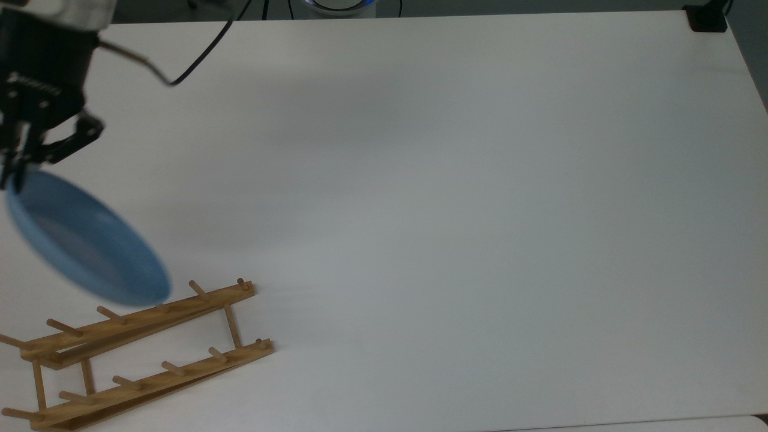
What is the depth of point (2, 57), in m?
0.453
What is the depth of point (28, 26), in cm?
44.3
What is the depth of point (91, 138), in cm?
51.8
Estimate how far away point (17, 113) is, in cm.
49.2
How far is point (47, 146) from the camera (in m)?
0.525
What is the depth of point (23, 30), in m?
0.444
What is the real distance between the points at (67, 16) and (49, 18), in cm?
1.9
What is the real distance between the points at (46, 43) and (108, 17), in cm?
5.7
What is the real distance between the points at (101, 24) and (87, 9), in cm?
2.0
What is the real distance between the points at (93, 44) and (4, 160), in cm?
14.0
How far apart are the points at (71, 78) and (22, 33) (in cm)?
4.9
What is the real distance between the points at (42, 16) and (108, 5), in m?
0.052
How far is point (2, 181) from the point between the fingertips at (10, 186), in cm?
1.6
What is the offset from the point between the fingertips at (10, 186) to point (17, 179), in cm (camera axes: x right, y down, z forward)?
1.5, -0.6, -1.2
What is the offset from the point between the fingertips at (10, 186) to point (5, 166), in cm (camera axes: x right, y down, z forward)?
0.9, -1.8, -2.0
